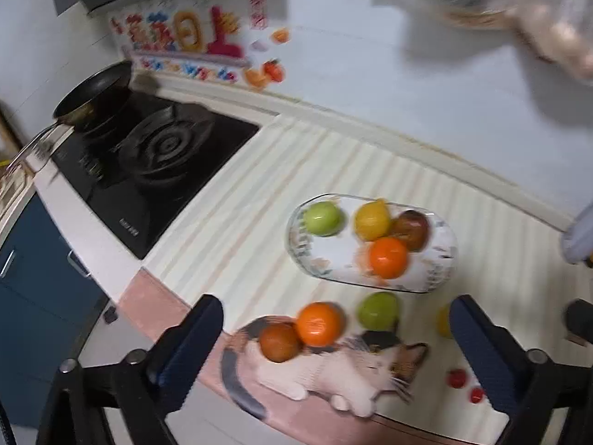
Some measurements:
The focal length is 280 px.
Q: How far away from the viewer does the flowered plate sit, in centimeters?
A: 44.6
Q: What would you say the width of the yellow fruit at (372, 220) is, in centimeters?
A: 5.7
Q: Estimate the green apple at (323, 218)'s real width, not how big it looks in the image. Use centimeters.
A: 5.9
